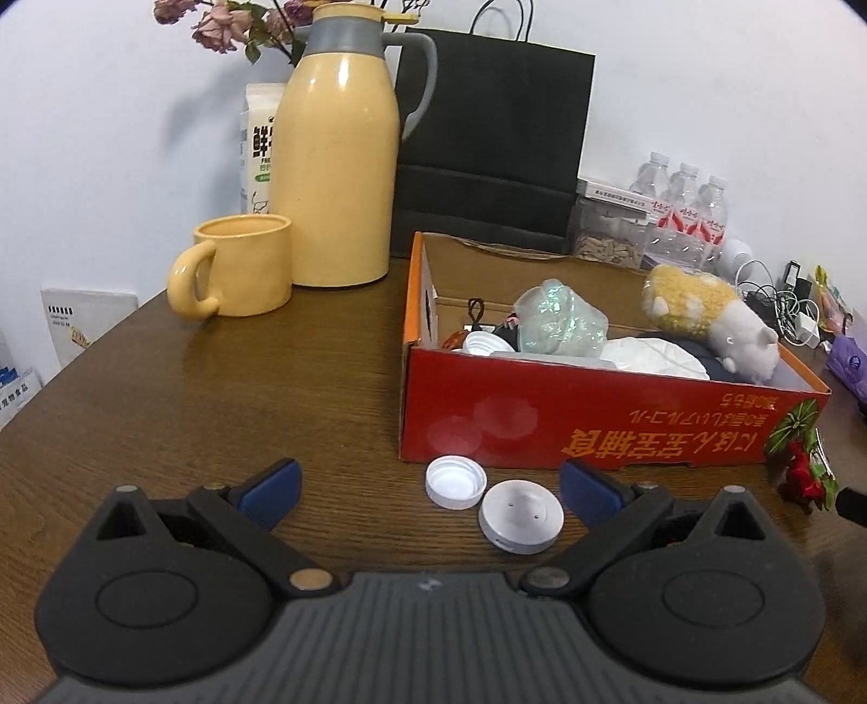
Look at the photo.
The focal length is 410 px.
The yellow mug at (x=239, y=271) stays put; to reach it, must the red box at (x=596, y=417) move farther from the camera or closer to it?
Farther

State whether the white cloth at (x=651, y=355) lies to the right or left of the yellow flask at (x=336, y=163) as seen in the image.
Right

Without touching the camera, which way should the yellow-white plush toy at (x=710, y=320) be moved sideways so that it's centred horizontally in the frame?
Left

